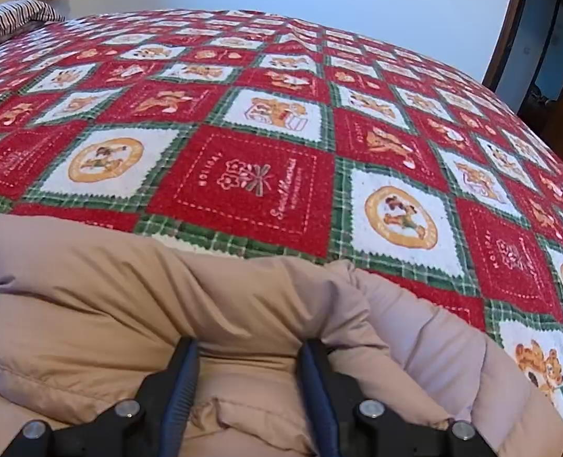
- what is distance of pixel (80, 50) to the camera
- ~410 mm
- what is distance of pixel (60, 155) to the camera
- ~185 mm
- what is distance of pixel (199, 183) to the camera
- ~176 mm
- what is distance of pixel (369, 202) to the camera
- ~190 mm
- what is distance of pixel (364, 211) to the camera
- ~183 mm
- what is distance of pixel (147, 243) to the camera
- ~115 mm
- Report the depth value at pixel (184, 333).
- ~106 mm
